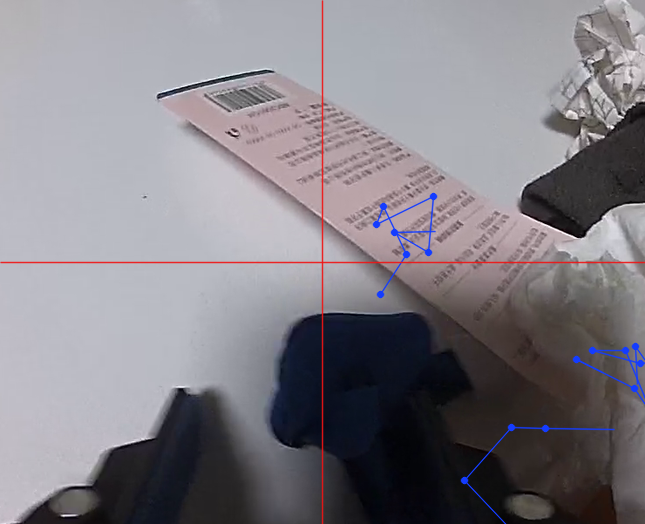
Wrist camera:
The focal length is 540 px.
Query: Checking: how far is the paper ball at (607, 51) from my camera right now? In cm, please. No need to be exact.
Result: 16 centimeters
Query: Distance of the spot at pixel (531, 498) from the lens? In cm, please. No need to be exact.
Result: 8 centimeters
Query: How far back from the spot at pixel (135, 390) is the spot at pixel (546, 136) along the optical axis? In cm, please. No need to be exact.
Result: 7 centimeters
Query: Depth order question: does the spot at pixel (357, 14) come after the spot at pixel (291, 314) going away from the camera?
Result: yes
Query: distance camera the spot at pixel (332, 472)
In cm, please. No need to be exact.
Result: 12 centimeters
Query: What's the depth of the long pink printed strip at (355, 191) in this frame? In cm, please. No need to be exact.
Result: 14 centimeters
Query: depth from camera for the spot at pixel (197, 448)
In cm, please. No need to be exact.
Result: 12 centimeters
